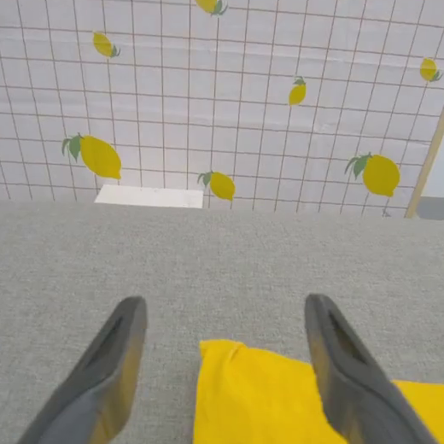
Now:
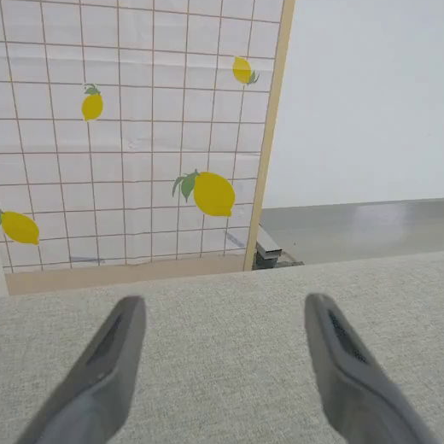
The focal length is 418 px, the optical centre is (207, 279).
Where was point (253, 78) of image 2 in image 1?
[436, 76]
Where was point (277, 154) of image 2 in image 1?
out of view
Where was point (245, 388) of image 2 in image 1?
[434, 261]
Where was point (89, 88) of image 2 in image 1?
[298, 79]
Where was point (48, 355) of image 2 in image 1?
[322, 232]
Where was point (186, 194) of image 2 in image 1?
[357, 172]
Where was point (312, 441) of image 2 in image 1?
out of view
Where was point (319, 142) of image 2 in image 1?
out of view
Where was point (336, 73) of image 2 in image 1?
out of view
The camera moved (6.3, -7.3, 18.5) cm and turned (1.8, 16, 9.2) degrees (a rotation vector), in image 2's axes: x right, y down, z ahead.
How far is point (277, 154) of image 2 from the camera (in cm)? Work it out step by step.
Match in image 1: out of view, so can't triangulate
Depth ≈ 96.1 cm
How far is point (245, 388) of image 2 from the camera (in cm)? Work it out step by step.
Match in image 1: (434, 261)
Lens distortion: small
With the camera's turn undone = (434, 261) rotated by (-1.8, -16, -9.2) degrees = (296, 252)
Parallax in y = 252 − 388 = -136 px
Pixels from centre = 252 − 279 = -27 px
Depth = (focal length × move down − pixels from centre × move ahead) / parallax = (418 × (-7.3) − (-27) × 18.5) / (-136) = (-3051.4 − (-499.5)) / (-136) = -2551.9 / (-136) = 18.8 cm
